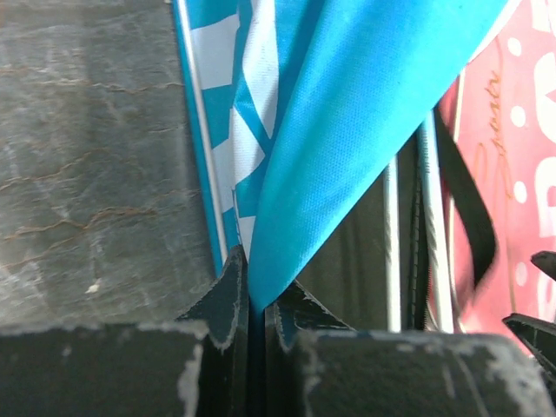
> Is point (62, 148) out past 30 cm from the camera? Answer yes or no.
No
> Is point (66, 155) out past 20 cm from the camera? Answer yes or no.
No
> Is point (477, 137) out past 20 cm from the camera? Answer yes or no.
Yes
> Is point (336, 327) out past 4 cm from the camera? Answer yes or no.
Yes
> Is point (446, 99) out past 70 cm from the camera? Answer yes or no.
No
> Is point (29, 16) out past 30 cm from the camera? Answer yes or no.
No
